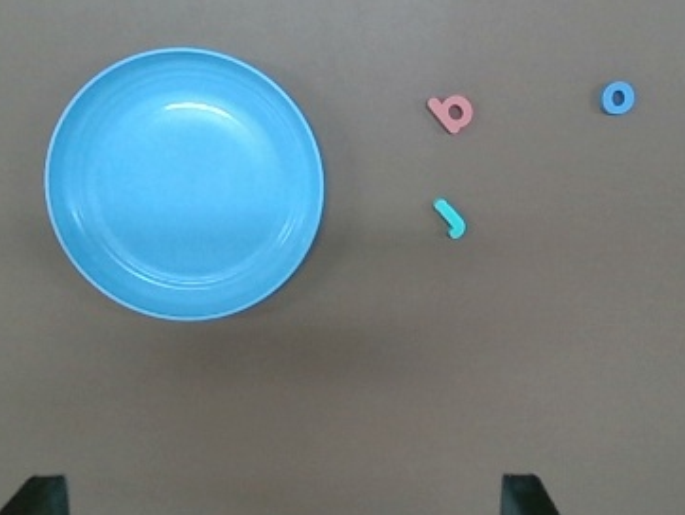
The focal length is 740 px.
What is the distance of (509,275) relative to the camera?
0.582 metres

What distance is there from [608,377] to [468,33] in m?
0.302

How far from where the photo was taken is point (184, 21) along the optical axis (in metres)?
0.519

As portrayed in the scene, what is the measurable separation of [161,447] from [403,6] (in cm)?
39.3

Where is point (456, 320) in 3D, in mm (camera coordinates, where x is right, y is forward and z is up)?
(91, 588, -50)

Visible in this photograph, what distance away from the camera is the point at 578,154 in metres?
0.562

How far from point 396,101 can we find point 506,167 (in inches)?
3.91

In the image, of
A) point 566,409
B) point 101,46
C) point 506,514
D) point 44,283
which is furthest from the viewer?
point 566,409

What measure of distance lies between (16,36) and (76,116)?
74 mm

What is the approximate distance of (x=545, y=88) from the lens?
54.8 cm

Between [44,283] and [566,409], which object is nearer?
[44,283]

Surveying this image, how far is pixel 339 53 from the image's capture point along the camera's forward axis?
53.1 cm

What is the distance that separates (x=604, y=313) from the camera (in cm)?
59.6

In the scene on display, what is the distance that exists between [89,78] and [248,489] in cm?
34.8

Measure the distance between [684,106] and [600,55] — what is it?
0.078 meters

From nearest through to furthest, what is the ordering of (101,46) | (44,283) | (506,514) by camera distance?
(506,514), (101,46), (44,283)

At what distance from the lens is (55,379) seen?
57.7 cm

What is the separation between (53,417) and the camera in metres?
0.585

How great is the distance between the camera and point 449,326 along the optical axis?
589mm

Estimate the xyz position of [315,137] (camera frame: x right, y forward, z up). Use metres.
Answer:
(-0.021, 0.545, 0.090)

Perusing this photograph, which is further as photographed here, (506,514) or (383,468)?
(383,468)

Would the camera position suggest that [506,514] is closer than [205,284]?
Yes

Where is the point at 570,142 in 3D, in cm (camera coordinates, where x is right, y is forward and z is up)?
(17.5, 56.0, 8.8)
